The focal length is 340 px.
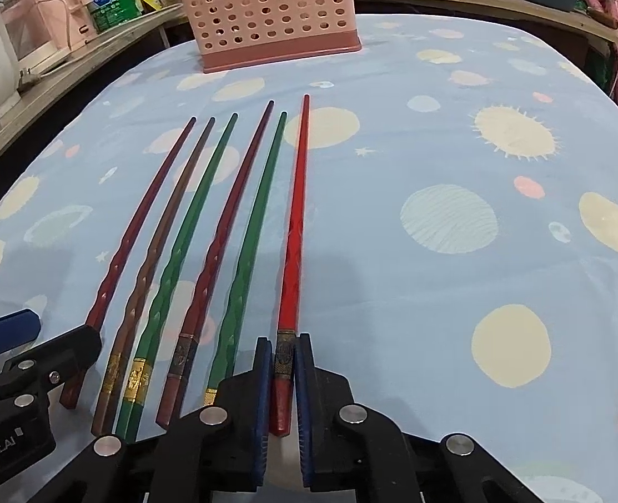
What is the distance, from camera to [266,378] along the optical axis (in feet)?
0.305

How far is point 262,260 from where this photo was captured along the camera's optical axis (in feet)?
0.522

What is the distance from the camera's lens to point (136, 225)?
0.190 metres

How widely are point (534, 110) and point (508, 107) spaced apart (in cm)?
2.5

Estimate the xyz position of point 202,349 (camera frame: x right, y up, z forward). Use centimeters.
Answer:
(-4.3, -4.0, 13.3)

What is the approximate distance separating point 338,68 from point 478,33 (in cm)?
25.1

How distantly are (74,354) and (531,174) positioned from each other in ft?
0.829

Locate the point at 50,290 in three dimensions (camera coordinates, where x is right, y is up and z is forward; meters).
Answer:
(-0.160, -0.023, 0.169)

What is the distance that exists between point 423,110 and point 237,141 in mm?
136

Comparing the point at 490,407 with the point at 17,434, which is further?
the point at 490,407

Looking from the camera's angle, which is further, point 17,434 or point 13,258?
point 13,258

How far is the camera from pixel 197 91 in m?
0.312

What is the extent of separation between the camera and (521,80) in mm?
252

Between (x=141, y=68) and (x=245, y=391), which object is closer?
(x=245, y=391)

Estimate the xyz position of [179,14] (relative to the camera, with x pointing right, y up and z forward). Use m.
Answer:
(-0.264, 0.507, 0.566)

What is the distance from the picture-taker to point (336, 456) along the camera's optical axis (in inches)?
2.53

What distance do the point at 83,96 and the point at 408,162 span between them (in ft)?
1.605

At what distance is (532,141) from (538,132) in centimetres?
1.8

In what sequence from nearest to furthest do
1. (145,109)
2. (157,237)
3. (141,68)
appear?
(157,237)
(145,109)
(141,68)

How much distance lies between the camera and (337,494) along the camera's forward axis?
92 millimetres

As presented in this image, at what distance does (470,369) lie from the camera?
0.367ft

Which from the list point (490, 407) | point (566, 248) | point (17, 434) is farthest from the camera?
point (566, 248)

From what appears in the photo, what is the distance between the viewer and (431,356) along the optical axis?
0.119 metres
